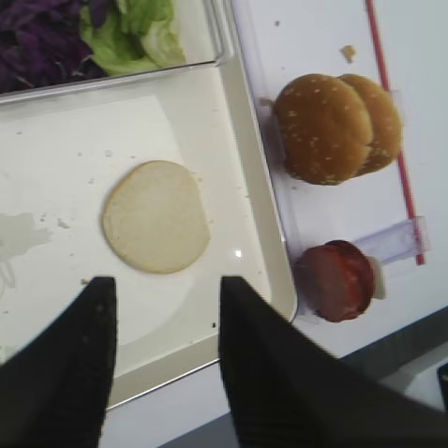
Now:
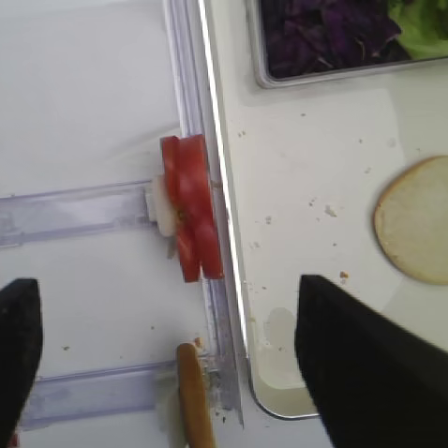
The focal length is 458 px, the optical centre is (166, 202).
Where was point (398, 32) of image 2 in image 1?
[91, 53]
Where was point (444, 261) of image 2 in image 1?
[168, 252]
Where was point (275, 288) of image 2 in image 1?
[17, 309]
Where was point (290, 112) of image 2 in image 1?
[5, 131]
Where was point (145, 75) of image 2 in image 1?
out of view
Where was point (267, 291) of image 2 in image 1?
[10, 315]
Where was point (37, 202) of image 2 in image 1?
out of view
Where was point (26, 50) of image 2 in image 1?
out of view
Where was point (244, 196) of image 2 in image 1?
out of view
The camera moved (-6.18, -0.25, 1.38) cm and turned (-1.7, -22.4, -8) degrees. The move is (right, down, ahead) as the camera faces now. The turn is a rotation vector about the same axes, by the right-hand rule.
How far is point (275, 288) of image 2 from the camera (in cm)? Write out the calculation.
In image 1: (17, 309)
Lens distortion: small
With the camera's turn undone = (17, 309) rotated by (1.7, 22.4, 8) degrees = (189, 281)
Shift in x = 189 − 275 = -86 px
Pixels from centre = 189 − 166 = 23 px
Depth = (focal length × move right − pixels from centre × move ahead) ÷ shift = (458 × (-6.18) − 23 × 1.38) ÷ (-86) = (-2830.44 − 31.74) ÷ (-86) = -2862.18 ÷ (-86) = 33.3 cm
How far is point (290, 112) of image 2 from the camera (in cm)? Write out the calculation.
In image 1: (5, 131)
Lens distortion: small
With the camera's turn undone = (5, 131) rotated by (1.7, 22.4, 8) degrees = (201, 112)
Shift in x = 201 − 290 = -89 px
Pixels from centre = 201 − 166 = 35 px
Depth = (focal length × move right − pixels from centre × move ahead) ÷ shift = (458 × (-6.18) − 35 × 1.38) ÷ (-89) = (-2830.44 − 48.3) ÷ (-89) = -2878.74 ÷ (-89) = 32.3 cm
